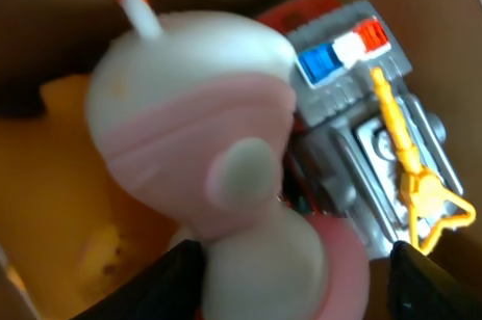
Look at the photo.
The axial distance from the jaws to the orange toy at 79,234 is 0.6 centimetres.
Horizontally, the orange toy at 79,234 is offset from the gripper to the left.
